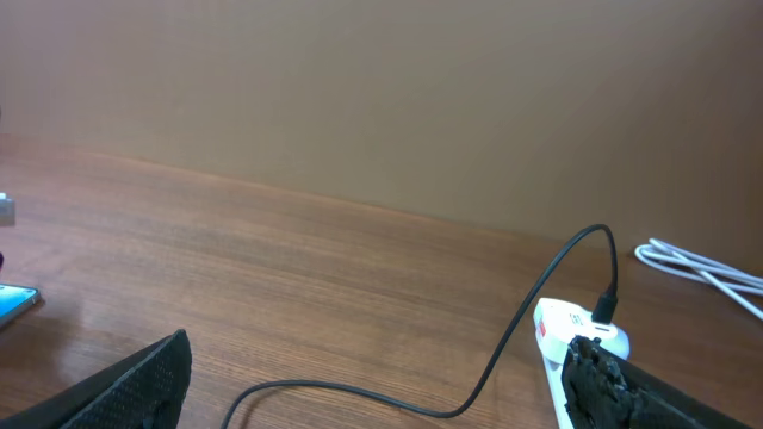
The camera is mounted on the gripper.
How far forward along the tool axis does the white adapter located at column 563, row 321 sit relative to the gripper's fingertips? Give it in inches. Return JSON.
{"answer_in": 7.6}

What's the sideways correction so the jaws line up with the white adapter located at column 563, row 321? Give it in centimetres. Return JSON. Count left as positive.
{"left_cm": -15.8}

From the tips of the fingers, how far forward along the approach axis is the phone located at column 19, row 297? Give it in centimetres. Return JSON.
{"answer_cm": 19.8}

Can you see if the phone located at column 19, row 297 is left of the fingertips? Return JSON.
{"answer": true}

